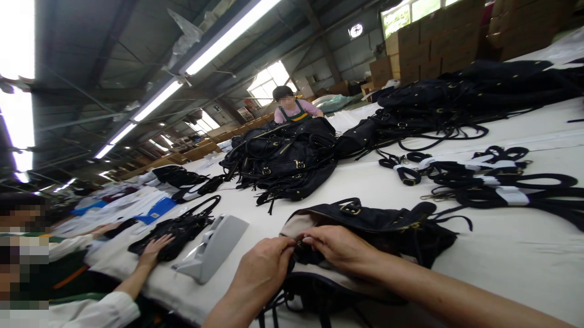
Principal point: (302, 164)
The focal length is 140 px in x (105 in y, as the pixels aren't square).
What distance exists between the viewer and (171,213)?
964mm

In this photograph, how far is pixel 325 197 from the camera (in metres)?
0.504

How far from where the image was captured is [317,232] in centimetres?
24.6

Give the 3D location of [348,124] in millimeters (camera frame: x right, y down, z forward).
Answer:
(353, -406, 1100)

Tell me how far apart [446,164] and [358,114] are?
1.029 meters

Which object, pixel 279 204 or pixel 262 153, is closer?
pixel 279 204

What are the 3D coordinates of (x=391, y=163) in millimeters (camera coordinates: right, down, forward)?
(323, -4, 518)

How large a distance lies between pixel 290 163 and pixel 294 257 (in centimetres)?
43.5

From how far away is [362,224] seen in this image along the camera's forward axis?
25.5 cm

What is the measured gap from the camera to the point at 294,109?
58.94 inches

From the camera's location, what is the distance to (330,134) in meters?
0.881

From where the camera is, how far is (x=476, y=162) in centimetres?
36.9

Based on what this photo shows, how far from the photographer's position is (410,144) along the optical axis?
0.568m

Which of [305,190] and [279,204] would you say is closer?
[305,190]

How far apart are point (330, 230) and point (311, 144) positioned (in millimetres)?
520

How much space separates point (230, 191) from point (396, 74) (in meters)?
4.672

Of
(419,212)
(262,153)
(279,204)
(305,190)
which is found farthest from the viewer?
(262,153)

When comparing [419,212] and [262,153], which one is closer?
[419,212]

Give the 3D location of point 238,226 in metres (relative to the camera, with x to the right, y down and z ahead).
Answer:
(-0.228, 0.299, 0.512)

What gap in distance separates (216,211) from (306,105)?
1479mm

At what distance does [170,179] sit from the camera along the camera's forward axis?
45.12 inches

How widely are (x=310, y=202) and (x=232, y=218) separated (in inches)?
11.17

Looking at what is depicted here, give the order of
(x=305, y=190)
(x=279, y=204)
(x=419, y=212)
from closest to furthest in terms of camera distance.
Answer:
(x=419, y=212) → (x=305, y=190) → (x=279, y=204)
